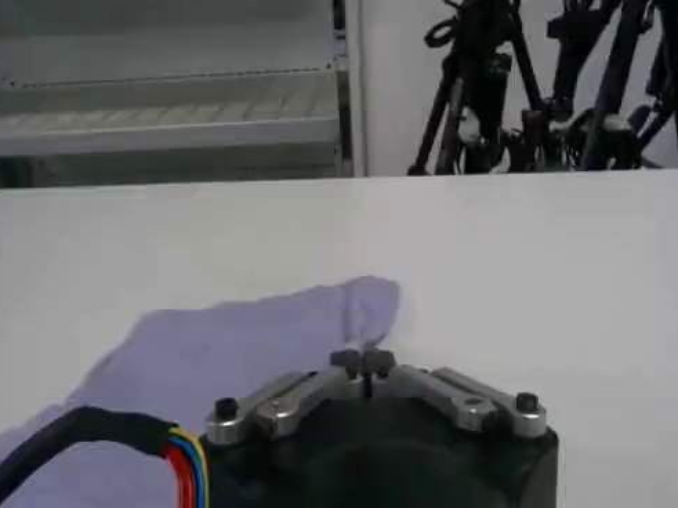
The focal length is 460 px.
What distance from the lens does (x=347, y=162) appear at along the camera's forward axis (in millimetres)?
721

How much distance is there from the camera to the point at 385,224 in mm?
339

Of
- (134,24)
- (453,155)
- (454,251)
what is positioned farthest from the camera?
(134,24)

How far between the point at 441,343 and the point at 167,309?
0.16 meters

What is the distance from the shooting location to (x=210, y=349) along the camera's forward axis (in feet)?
0.79

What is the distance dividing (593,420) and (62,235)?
38.1 cm

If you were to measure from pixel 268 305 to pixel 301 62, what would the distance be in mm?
942

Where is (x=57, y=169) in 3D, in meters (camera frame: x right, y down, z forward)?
(-0.740, -0.222, 1.214)

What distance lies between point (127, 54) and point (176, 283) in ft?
3.37

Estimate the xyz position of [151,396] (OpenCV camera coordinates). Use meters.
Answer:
(-0.089, 0.068, 0.216)

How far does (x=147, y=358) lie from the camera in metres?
0.24

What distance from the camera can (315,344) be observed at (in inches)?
9.38

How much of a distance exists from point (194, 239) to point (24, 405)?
0.15m

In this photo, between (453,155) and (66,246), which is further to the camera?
(453,155)

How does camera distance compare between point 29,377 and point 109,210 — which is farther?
point 109,210

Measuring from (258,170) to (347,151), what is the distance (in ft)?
1.74

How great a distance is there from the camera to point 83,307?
283 millimetres

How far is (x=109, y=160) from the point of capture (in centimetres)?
119.1

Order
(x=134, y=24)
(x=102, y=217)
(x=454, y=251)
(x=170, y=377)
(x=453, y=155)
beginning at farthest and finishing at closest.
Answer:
(x=134, y=24)
(x=453, y=155)
(x=102, y=217)
(x=454, y=251)
(x=170, y=377)

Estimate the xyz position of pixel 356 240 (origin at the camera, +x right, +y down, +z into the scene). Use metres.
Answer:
(0.013, -0.009, 0.323)

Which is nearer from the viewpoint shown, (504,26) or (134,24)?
(504,26)

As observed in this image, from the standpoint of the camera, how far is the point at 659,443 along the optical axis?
17.8 cm

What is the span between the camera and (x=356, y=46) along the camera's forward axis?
102.6 centimetres
